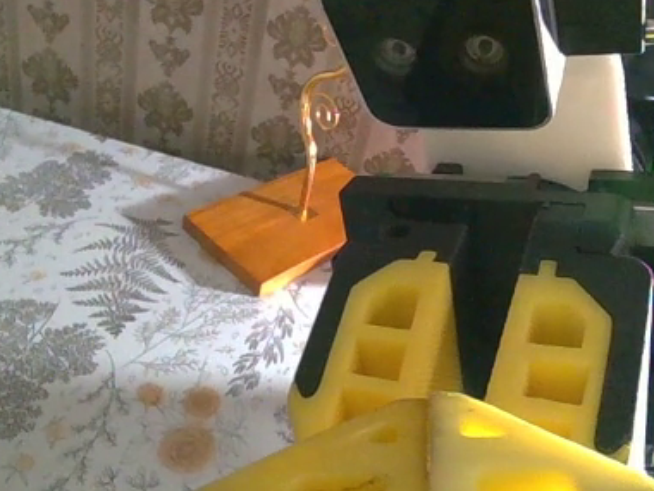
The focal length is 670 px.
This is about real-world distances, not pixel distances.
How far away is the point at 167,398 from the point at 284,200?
0.263 metres

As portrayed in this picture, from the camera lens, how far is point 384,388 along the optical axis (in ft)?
0.422

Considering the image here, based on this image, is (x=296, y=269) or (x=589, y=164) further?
(x=296, y=269)

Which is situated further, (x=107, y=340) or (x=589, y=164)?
(x=107, y=340)

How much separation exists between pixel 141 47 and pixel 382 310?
0.720 metres

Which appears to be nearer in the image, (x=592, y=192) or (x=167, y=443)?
(x=592, y=192)

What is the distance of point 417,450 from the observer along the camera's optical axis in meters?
0.077

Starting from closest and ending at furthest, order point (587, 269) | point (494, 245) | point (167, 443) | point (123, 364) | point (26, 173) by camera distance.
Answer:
point (587, 269)
point (494, 245)
point (167, 443)
point (123, 364)
point (26, 173)

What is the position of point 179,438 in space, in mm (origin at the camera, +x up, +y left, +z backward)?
(-140, 106, -523)

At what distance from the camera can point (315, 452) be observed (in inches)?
3.08

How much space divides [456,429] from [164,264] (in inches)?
23.60

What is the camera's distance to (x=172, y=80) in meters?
0.801

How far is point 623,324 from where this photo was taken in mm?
119

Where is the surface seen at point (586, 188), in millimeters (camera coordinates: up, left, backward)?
(15, -67, -167)

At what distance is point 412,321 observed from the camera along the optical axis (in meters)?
0.143

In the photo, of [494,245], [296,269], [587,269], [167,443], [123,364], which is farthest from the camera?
[296,269]

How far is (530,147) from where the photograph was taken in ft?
0.546

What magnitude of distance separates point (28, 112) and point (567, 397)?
88.5 centimetres

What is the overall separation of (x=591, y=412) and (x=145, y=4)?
29.34 inches

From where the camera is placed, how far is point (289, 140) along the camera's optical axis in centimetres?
81.5

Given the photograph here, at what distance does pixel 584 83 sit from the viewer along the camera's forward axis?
0.141 meters

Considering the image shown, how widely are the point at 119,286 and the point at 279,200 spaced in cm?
19.0

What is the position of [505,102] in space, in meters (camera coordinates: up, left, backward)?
(0.030, -0.037, -0.136)
